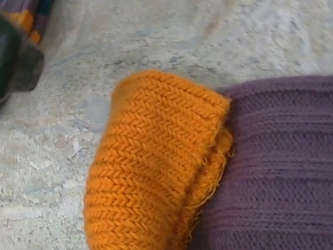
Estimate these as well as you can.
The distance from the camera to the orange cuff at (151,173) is 0.08 meters.
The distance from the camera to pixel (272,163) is 0.09 meters.
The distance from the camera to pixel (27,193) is 0.14 meters.
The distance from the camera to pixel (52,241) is 0.12 meters.
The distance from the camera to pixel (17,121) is 0.16 meters.
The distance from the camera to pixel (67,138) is 0.14 meters.
